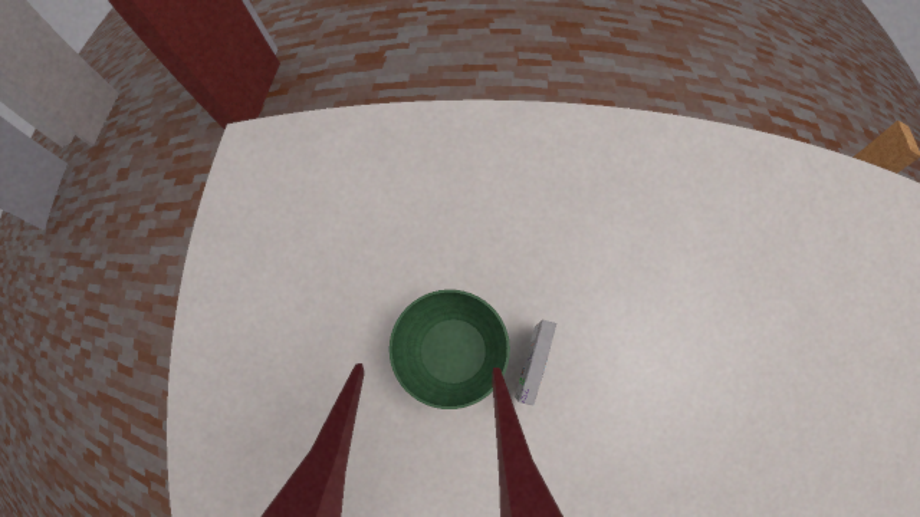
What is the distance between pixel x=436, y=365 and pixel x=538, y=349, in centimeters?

9.5 centimeters

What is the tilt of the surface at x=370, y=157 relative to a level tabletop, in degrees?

0°

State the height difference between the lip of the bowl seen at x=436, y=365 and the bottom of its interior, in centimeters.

3.9 centimeters

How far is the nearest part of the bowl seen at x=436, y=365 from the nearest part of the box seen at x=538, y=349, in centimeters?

1.6 centimeters

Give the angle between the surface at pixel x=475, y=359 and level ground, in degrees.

2°

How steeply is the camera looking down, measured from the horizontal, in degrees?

72°

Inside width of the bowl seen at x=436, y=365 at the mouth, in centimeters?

9.0 centimeters

